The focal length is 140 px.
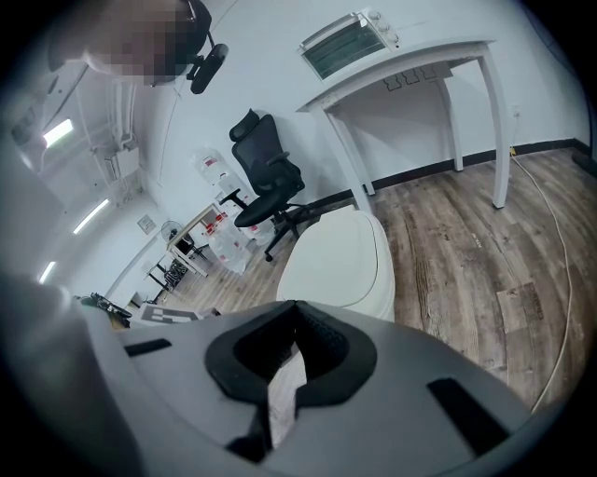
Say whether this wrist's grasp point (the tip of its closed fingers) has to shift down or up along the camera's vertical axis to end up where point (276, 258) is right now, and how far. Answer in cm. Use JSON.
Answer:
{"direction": "down", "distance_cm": 17.1}

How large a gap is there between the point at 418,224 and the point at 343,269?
68.4 cm

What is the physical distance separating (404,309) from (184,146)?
8.884ft

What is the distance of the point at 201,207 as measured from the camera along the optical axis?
234.2 centimetres

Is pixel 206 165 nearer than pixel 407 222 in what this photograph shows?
No

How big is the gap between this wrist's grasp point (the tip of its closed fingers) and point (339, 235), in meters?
0.222

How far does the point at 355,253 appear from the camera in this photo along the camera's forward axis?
0.237 metres

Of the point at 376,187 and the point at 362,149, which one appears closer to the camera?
the point at 362,149

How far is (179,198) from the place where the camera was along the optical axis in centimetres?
251.1

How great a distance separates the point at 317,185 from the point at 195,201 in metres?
2.388

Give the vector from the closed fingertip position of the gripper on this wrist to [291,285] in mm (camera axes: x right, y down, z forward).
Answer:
(-7, 53, 159)

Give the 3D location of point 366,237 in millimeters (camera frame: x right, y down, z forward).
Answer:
(129, 10, 253)

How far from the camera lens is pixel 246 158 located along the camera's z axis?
1152 mm

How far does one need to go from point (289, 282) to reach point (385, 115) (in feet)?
3.774

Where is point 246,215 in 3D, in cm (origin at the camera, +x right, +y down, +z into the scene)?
(-36.2, -11.2, 94.2)

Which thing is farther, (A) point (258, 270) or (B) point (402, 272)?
(A) point (258, 270)

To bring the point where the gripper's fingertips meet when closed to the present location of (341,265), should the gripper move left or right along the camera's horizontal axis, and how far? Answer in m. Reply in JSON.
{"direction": "right", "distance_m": 0.083}

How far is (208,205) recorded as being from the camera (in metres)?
2.210

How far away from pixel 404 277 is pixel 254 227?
133.8 cm

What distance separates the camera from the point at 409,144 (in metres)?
0.748

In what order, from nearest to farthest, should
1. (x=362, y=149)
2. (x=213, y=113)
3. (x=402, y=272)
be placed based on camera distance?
1. (x=402, y=272)
2. (x=362, y=149)
3. (x=213, y=113)

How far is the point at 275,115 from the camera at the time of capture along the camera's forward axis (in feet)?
3.099

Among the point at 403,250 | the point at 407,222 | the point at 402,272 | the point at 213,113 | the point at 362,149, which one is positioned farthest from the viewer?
the point at 213,113

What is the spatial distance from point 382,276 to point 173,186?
3.554 m

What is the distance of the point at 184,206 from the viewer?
263.1cm

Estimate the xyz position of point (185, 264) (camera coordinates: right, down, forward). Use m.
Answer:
(-2.260, 0.648, 2.313)

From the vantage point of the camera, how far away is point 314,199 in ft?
4.577
